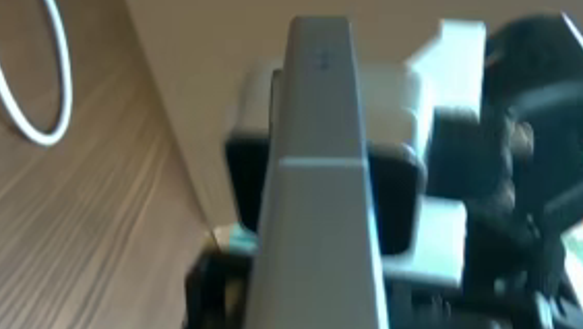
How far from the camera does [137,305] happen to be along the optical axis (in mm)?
666

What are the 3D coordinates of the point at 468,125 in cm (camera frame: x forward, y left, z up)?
(13.8, -3.6, 0.8)

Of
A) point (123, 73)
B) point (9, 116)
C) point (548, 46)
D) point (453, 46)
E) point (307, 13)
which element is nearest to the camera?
point (453, 46)

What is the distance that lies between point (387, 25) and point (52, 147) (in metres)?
0.472

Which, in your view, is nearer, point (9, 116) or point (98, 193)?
point (9, 116)

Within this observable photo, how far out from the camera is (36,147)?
54.6 cm

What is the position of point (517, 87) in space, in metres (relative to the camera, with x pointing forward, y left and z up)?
(0.224, -0.076, 0.025)

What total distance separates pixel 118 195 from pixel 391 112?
1.931 feet

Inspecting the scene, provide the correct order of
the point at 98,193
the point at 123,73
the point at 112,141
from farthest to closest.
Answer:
the point at 123,73 > the point at 112,141 > the point at 98,193

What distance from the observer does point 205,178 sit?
0.973m

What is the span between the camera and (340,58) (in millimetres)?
123

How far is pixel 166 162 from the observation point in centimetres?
86.7

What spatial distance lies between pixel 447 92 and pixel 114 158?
0.598m

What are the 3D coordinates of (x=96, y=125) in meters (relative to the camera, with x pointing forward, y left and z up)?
(0.673, 0.192, 0.038)

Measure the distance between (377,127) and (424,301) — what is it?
6.6cm

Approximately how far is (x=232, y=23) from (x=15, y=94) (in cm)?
39.1

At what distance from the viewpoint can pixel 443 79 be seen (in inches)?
5.67

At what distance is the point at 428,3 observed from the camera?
2.833ft

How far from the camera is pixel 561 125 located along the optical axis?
8.40 inches

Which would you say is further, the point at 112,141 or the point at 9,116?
the point at 112,141

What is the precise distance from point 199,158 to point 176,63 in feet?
0.456

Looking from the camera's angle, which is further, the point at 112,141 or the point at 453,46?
the point at 112,141

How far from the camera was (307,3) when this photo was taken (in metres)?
0.863
